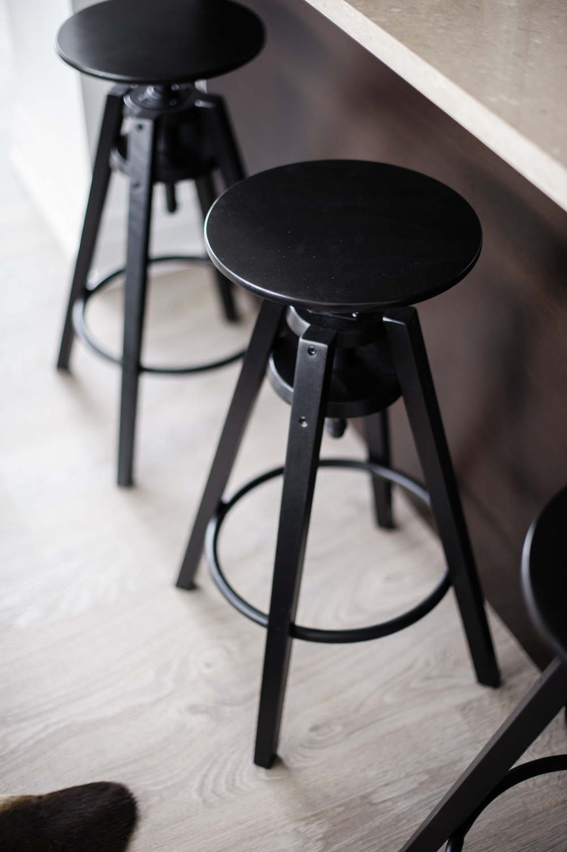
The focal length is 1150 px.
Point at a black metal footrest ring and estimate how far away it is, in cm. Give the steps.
Position in the image: (312, 630)
Edge pixels: (204, 542), (450, 583)
Apparent size = √((450 − 204)² + (583 − 542)²) = 249 px
Real size ≈ 32.2 cm
Depth = focal length × real size / apparent size = 1150 × 32.2 / 249 = 148.7 cm
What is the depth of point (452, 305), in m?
1.601
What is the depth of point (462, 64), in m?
1.199
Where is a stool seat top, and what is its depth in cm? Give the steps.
Position in the image: (343, 234)
Edge pixels: (204, 229), (481, 240)
Apparent size = √((481 − 204)² + (240 − 229)²) = 277 px
Real size ≈ 29.8 cm
Depth = focal length × real size / apparent size = 1150 × 29.8 / 277 = 123.7 cm
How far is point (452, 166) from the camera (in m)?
1.501
